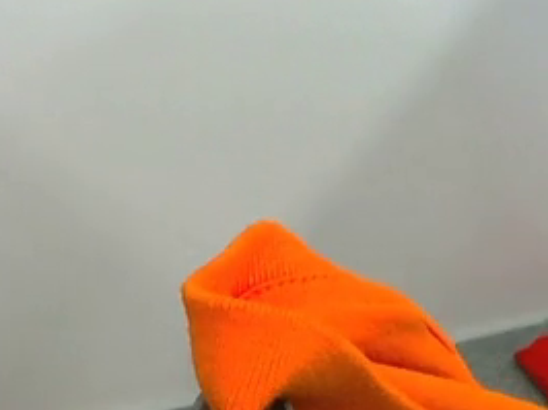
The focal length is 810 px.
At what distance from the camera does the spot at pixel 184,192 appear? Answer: 74.6 centimeters
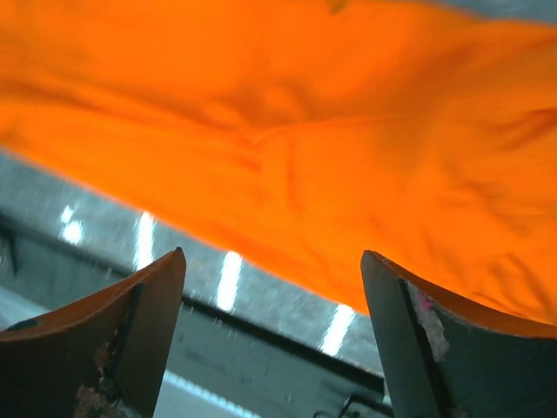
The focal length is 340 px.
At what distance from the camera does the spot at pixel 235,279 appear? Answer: 31.1 centimeters
